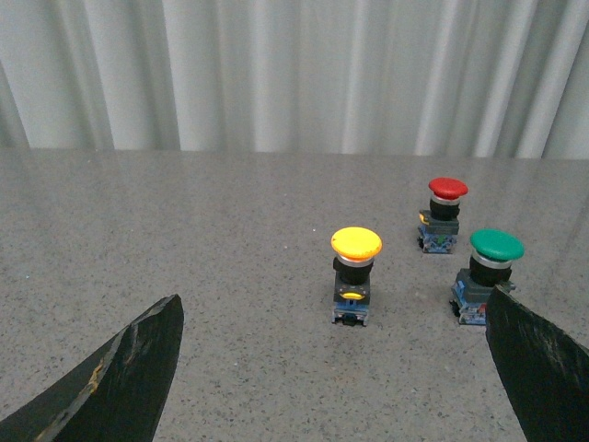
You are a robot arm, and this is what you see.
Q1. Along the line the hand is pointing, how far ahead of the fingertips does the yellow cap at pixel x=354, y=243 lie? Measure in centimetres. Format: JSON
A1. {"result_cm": 15.8}

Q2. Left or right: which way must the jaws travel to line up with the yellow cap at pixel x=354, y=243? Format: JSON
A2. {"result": "right"}

